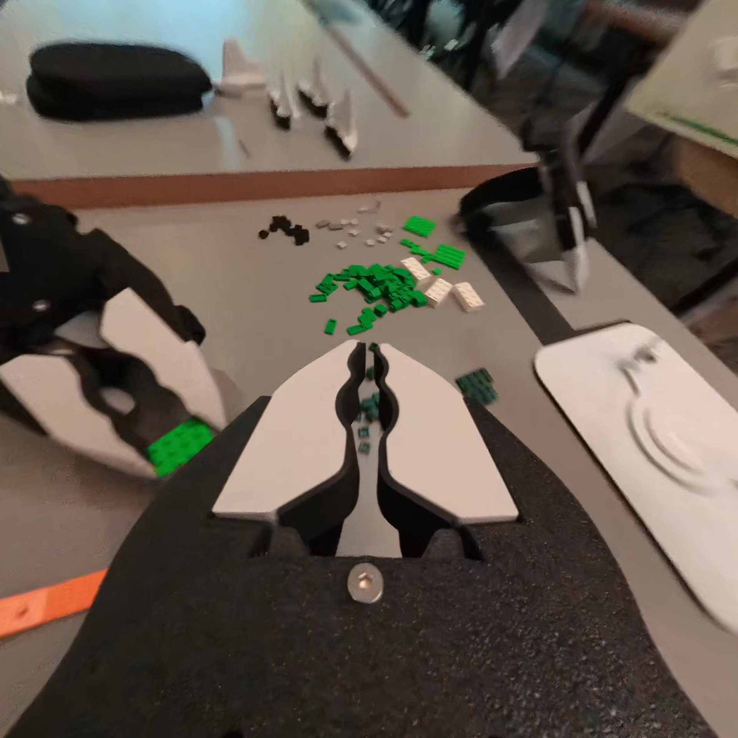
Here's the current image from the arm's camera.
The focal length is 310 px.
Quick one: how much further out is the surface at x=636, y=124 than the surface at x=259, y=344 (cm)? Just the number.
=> 158.8
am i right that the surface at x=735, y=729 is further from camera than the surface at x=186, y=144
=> no
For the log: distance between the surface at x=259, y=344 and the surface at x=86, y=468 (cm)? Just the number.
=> 14.0
